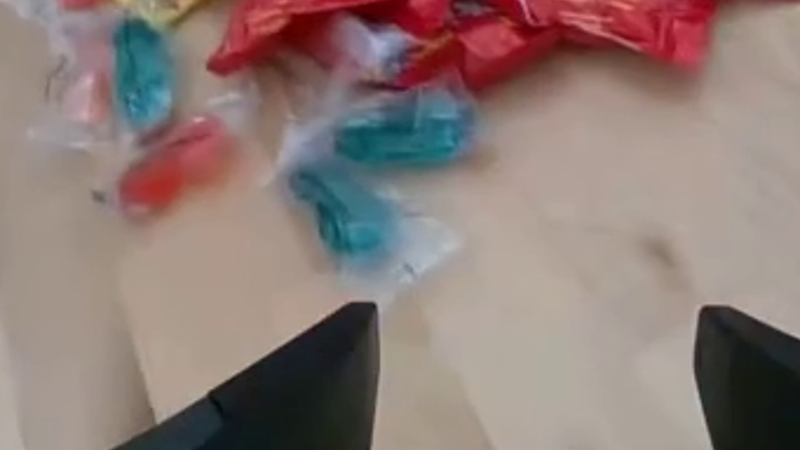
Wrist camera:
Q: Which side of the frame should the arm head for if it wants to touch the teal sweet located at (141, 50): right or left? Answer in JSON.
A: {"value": "left"}
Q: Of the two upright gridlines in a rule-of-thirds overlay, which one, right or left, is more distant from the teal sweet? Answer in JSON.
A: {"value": "right"}
